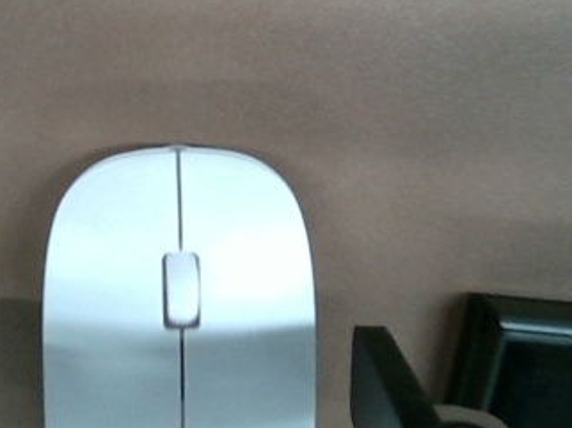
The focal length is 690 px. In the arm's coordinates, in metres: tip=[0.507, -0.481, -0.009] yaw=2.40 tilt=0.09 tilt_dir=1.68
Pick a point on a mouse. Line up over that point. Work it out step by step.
Mouse: pixel (178, 364)
Where the gripper would land: (150, 372)
Offset right in the image ≈ 0.006 m
Offset up in the image ≈ 0.017 m
Image right, in the arm's axes = (cos(yaw), sin(yaw)) = (cos(2.40), sin(2.40)) = (-0.737, 0.675)
Image up, in the arm's axes = (-sin(yaw), cos(yaw)) = (-0.675, -0.737)
Move = offset right × image right + offset up × image up = 0.006 × (-0.737, 0.675) + 0.017 × (-0.675, -0.737) = (-0.016, -0.008) m
New position = tip + move = (0.507, -0.481) + (-0.016, -0.008) = (0.491, -0.489) m
Length of the move = √((-0.016)² + (-0.008)²) = 0.018 m
Lined up to begin with (within 0.02 m)? 0.018 < 0.02, so yes
